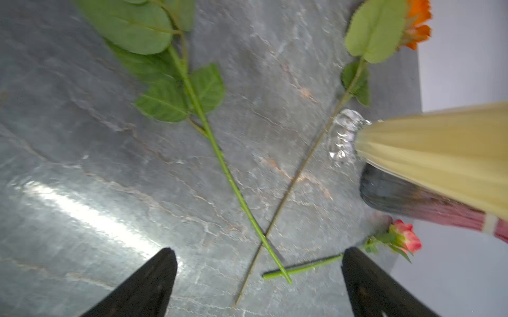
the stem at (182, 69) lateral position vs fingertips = 6.0 centimetres to the left
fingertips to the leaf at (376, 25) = 16.7 centimetres to the right; 12.8 centimetres up; 23.4 centimetres forward
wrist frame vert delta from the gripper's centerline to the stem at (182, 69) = 8.1 centimetres up
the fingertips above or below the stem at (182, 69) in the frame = below
